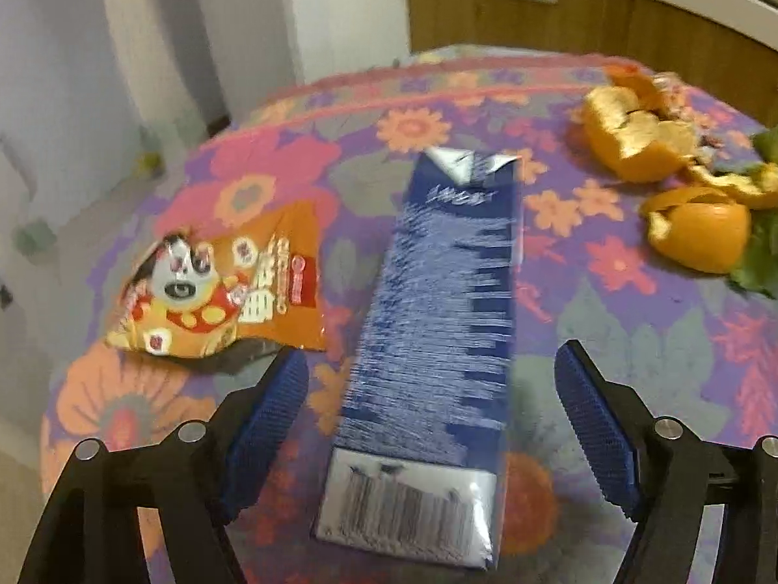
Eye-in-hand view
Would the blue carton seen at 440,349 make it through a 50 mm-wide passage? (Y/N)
Y
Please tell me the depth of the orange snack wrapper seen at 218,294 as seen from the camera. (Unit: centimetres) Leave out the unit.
15.7
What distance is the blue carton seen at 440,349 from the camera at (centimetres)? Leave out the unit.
9.0
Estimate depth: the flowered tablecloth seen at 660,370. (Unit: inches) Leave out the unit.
5.5
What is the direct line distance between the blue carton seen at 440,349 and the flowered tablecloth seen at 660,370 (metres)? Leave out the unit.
0.107
